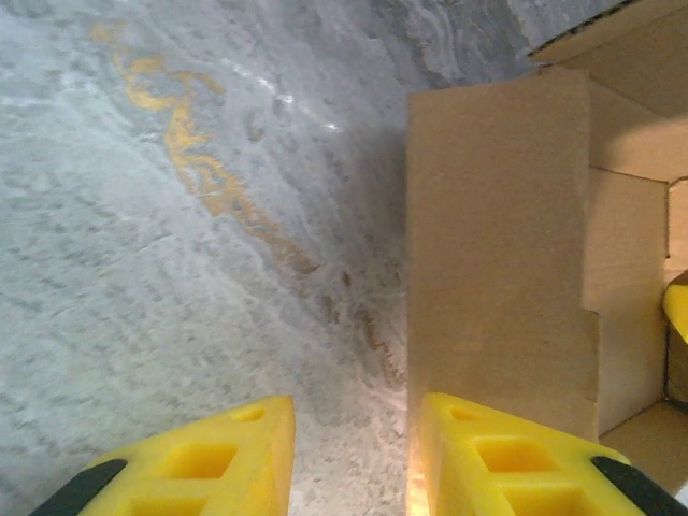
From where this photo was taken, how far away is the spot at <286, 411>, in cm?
8.5 centimetres
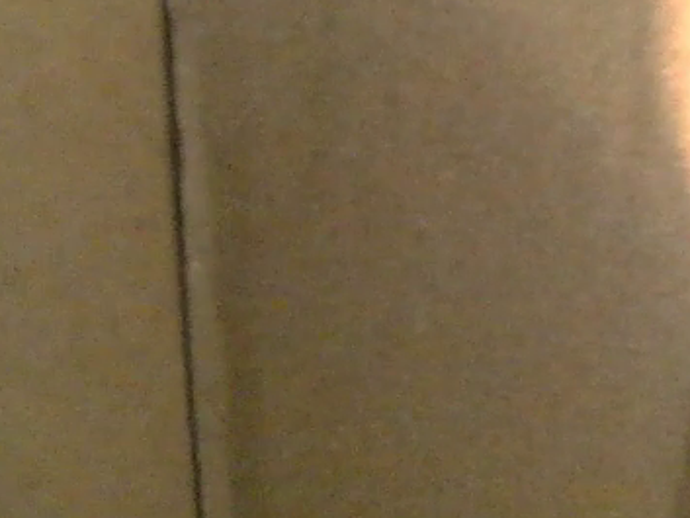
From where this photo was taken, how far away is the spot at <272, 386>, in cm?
5.0 centimetres
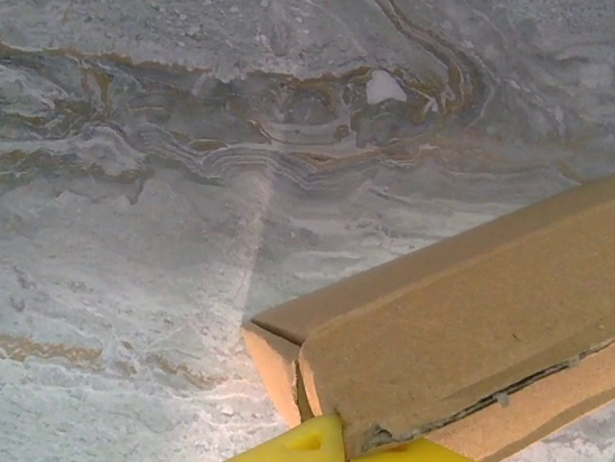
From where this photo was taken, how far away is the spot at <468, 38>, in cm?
27.8 centimetres
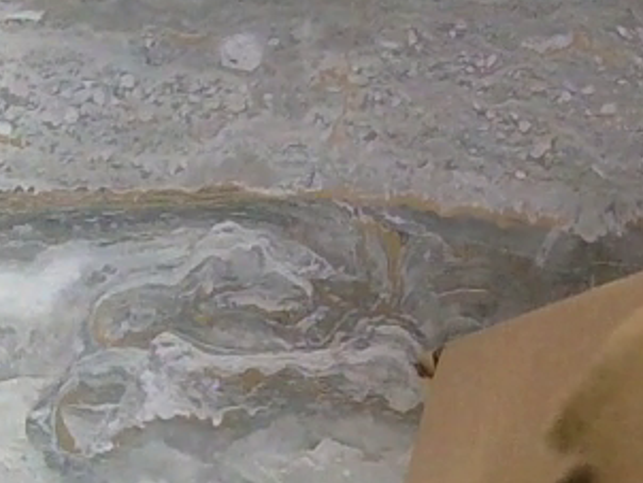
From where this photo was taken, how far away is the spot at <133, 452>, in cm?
21.6 centimetres
